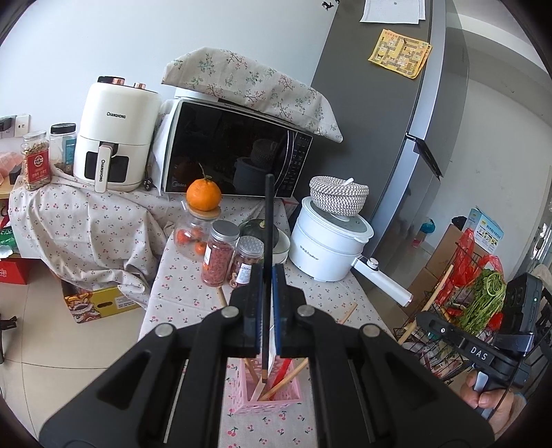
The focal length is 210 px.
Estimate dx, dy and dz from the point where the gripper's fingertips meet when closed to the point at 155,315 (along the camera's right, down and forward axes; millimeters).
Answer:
(-209, 151, 200)

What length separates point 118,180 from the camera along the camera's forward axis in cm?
46.3

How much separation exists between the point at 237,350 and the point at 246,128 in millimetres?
562

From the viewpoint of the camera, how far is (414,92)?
0.512m

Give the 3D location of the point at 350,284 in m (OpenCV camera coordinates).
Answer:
(0.268, 0.215, 0.619)

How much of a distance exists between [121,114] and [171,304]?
1.494 ft

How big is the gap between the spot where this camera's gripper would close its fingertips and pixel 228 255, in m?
0.307

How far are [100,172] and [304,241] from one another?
559 mm

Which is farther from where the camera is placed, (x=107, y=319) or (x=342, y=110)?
(x=342, y=110)

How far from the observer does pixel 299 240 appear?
1.939ft

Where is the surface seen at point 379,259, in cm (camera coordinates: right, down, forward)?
(48.5, 18.4, 81.1)

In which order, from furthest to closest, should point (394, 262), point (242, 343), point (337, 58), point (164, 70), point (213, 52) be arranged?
point (394, 262) > point (337, 58) > point (213, 52) > point (164, 70) > point (242, 343)

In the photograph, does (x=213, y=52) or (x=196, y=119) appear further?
(x=196, y=119)

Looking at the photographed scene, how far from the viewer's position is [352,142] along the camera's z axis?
0.748 meters

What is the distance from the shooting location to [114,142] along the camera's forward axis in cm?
40.7

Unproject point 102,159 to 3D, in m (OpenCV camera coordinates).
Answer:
(-0.380, -0.133, 0.369)

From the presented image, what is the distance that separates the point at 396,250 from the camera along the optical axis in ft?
3.202

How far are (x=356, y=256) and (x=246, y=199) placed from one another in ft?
1.338

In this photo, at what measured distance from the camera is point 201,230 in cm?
48.3

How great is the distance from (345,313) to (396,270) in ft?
4.515

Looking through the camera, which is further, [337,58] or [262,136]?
[337,58]

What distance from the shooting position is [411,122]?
550 mm

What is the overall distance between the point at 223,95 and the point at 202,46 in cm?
42.8

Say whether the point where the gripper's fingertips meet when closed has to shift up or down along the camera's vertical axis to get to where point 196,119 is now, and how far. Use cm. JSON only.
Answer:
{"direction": "up", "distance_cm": 27.0}

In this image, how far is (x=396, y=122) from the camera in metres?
0.594

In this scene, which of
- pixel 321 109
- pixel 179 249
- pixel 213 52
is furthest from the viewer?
pixel 321 109

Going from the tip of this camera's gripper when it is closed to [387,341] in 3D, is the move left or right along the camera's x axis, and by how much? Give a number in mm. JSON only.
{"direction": "right", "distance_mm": 39}
